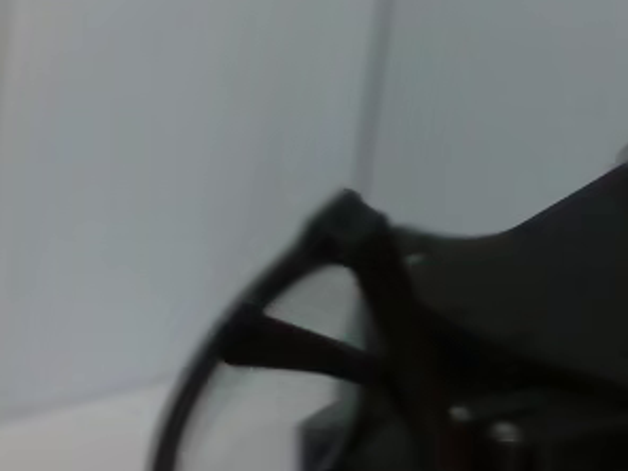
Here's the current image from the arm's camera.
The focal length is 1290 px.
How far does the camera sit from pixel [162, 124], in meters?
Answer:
Approx. 0.695 meters
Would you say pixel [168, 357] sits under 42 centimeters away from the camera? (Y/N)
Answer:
N
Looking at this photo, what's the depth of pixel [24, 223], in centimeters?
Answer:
Approx. 61.6 centimeters
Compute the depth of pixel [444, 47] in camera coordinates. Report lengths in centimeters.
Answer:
Approx. 90.5 centimeters
